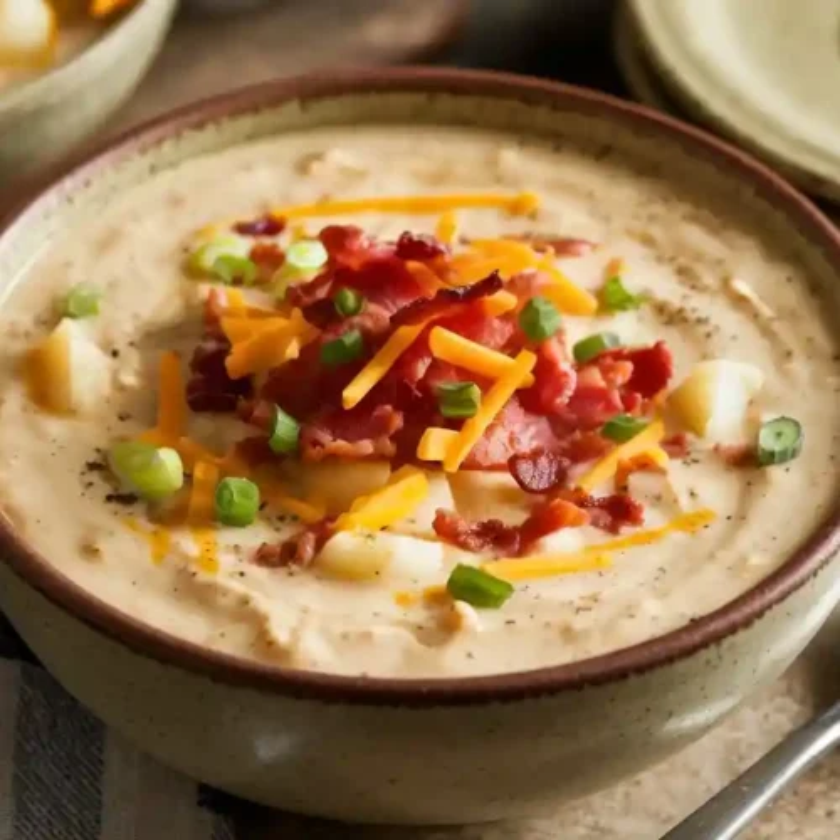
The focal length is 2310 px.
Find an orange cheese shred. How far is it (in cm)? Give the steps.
Pixel: (489, 409)
Endpoints: (446, 469), (531, 353)
Size in the image = sqrt((531 - 446)**2 + (469 - 353)**2) = 144 px
Physical size ~ 2.2 cm
Depth = focal length * physical size / size in the image = 2310 * 2.2 / 144 = 35.3 cm
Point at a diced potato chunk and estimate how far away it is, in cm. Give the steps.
Pixel: (380, 556)
Endpoints: (318, 555), (442, 560)
Size in the image = sqrt((442 - 318)**2 + (560 - 555)**2) = 124 px
Physical size ~ 1.8 cm
Depth = focal length * physical size / size in the image = 2310 * 1.8 / 124 = 33.5 cm
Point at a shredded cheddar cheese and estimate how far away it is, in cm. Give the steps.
Pixel: (414, 204)
Endpoints: (273, 210), (538, 200)
Size in the image = sqrt((538 - 273)**2 + (210 - 200)**2) = 265 px
Physical size ~ 4.8 cm
Depth = focal length * physical size / size in the image = 2310 * 4.8 / 265 = 41.8 cm
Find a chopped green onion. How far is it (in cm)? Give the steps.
Pixel: (147, 469)
Endpoints: (108, 452), (182, 486)
Size in the image = sqrt((182 - 108)**2 + (486 - 452)**2) = 81 px
Physical size ~ 1.2 cm
Depth = focal length * physical size / size in the image = 2310 * 1.2 / 81 = 34.2 cm
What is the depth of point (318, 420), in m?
0.355
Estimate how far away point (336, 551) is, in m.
0.341
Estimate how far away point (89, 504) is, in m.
0.354
